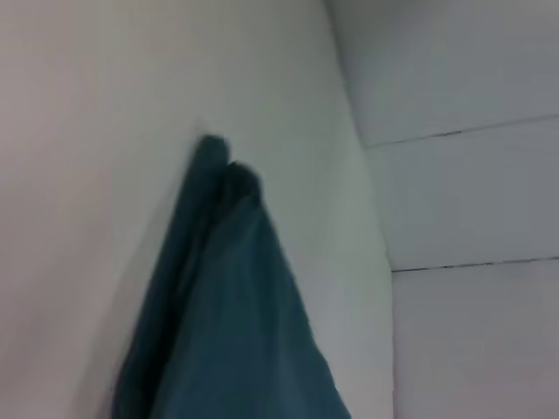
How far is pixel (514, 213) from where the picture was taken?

44.5 in

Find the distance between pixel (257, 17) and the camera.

20.7 in

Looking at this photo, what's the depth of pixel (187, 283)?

11.6 in

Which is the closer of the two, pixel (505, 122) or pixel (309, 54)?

Pixel (309, 54)

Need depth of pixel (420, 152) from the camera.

41.6 in

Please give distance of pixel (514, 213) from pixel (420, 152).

10.1 in

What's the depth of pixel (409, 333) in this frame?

46.5 in

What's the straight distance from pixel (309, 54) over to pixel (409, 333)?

27.8 in

